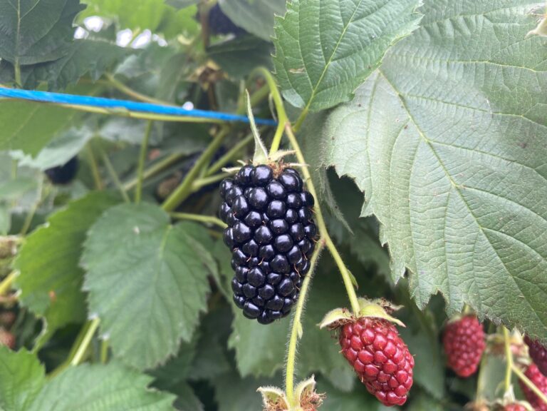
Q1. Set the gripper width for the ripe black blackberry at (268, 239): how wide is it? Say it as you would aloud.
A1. two centimetres

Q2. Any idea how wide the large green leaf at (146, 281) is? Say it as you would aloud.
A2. six centimetres

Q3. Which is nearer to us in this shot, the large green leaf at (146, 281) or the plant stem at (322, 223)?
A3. the plant stem

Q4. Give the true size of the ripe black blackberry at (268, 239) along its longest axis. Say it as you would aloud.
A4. four centimetres

